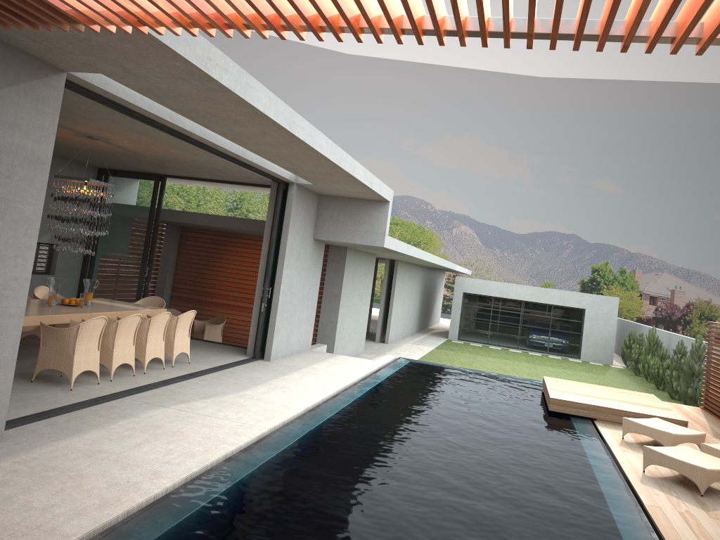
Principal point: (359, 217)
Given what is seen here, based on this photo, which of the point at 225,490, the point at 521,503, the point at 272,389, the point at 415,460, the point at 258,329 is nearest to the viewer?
the point at 225,490

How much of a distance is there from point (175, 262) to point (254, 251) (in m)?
2.29

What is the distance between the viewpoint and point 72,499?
4.35 metres

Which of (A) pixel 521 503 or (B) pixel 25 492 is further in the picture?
(A) pixel 521 503

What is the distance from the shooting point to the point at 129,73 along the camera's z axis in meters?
5.38

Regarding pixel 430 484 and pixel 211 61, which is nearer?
pixel 211 61

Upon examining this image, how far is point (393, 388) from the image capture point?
10187 mm

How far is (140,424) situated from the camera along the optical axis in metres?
6.34

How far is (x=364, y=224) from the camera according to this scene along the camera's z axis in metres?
12.5

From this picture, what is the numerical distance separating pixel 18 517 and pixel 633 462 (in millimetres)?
6558

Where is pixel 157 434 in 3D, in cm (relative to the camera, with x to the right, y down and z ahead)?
(-198, 212, 607)

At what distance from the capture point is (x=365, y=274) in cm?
1747

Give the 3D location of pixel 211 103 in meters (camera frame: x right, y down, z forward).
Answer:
(-1.45, -1.12, 6.09)

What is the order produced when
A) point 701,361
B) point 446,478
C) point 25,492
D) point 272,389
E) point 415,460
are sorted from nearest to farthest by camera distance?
1. point 25,492
2. point 446,478
3. point 415,460
4. point 272,389
5. point 701,361

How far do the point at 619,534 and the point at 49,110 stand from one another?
6007 mm

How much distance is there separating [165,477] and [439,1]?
4206 mm

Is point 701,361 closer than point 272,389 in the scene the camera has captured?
No

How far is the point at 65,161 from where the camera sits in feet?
40.8

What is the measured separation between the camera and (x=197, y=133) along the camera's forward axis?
790cm

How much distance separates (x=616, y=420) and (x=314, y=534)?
22.4 ft

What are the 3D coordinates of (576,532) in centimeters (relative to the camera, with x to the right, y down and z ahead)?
(175, 253, 500)

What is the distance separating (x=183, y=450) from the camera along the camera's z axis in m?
5.71

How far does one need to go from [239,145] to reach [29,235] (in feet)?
10.9
